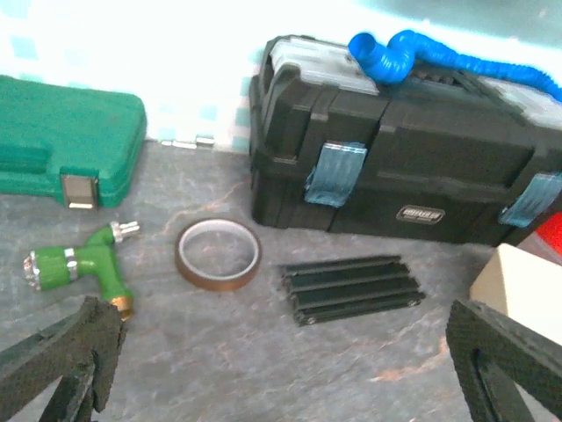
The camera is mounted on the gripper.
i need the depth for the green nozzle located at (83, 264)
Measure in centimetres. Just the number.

30.4

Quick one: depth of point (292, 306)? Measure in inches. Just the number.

13.9

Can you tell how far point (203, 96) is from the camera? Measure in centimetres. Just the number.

50.8

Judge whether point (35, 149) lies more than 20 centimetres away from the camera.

Yes.

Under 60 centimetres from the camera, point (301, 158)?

Yes.

